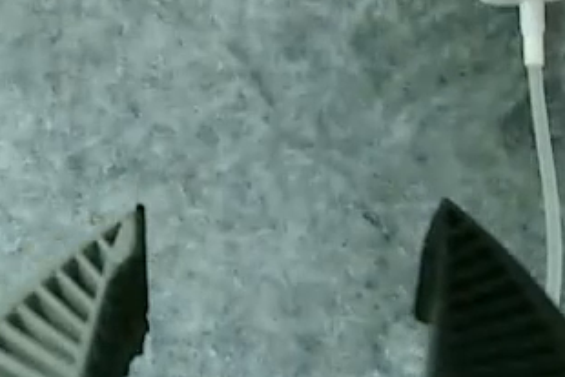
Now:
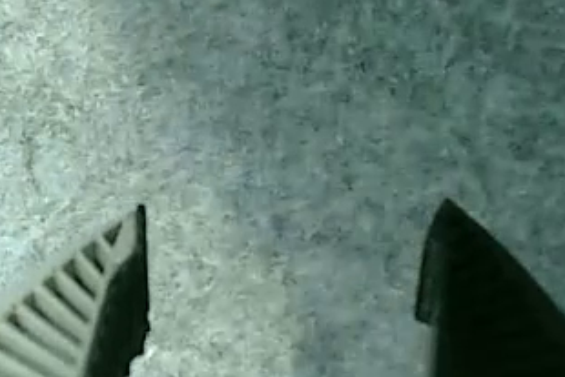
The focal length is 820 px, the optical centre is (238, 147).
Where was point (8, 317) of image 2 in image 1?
on the gripper
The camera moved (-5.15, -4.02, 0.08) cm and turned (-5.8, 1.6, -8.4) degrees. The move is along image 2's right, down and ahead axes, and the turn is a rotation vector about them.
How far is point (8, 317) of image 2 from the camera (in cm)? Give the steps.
Match in image 1: it moves with the camera, so can't triangulate
Depth by eye ≈ 10.8 cm
